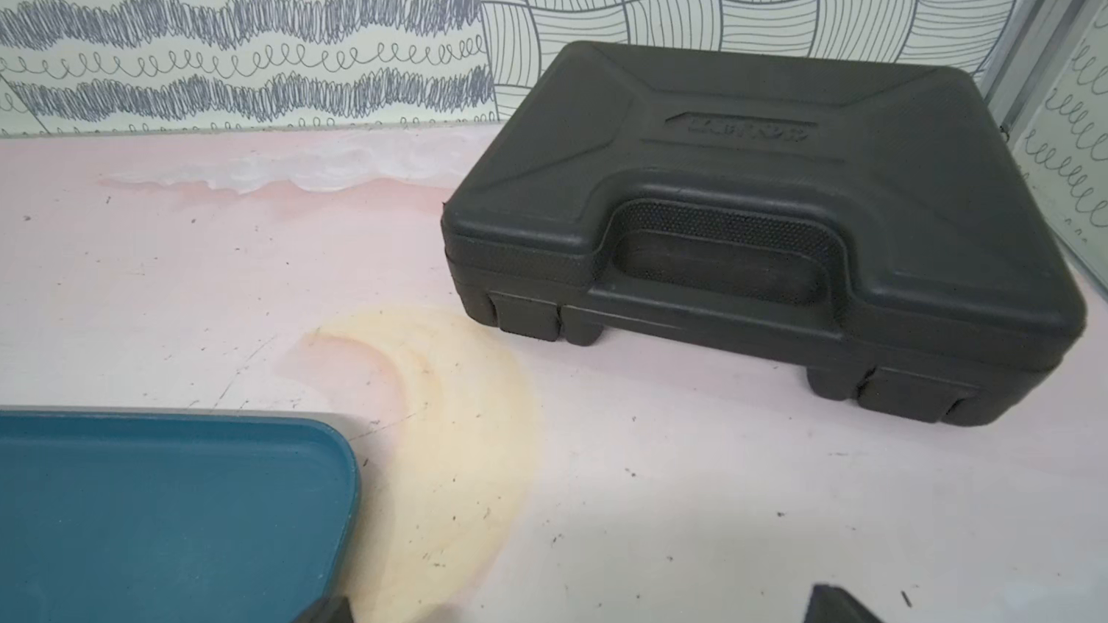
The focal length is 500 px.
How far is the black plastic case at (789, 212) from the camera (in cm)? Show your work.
Actual span ≈ 22.9 cm
Endpoints: (488, 148), (1068, 272)
Apparent span = √((1068 - 488)² + (272 - 148)²) = 593 px
Depth = focal length · actual span / apparent span = 500 · 22.9 / 593 = 19.3 cm
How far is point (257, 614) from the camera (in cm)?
16.5
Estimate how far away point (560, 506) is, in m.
0.19
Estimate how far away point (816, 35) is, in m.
0.38
